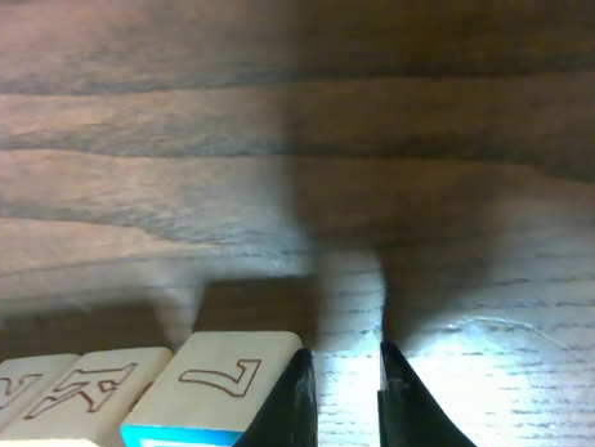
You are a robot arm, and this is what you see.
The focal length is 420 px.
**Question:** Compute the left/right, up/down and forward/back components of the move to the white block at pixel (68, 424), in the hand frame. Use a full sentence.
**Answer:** Measured from the fingertips in the gripper frame, the white block at pixel (68, 424) lies 5.7 cm left, 0.4 cm down and 0.8 cm back.

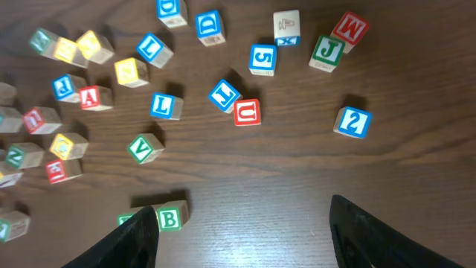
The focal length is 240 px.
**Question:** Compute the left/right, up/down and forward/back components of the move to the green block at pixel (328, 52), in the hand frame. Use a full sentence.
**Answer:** Measured from the fingertips in the gripper frame, the green block at pixel (328, 52) lies 10.5 cm right, 4.1 cm up and 21.7 cm forward.

